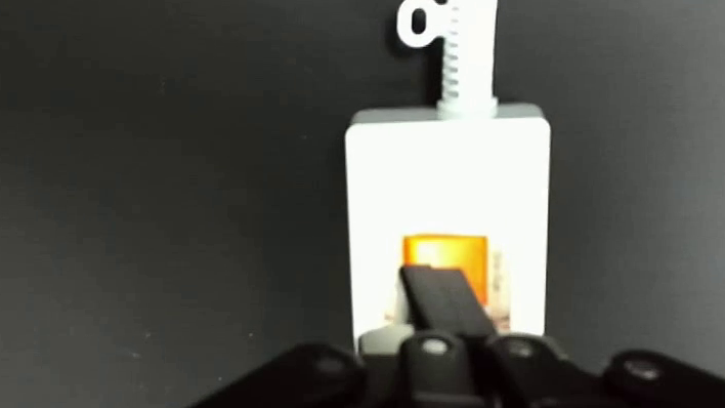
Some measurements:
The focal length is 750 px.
distance the bright orange switch at column 450, row 249 and the spot at pixel column 22, row 181
Give it in centimetres. Roughly is fine. Write numbers in words.
Fourteen centimetres.

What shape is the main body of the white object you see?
Rectangular with rounded corners

Depth reading at the bright orange switch at column 450, row 249, in centimetres? Roughly is fine. Write numbers in words.
Twenty centimetres.

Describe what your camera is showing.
My dark gripper is over a white box-like device with an orange part on its face and a ribbed white piece at its top, all against a dark surface.

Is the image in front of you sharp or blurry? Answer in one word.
Blurry

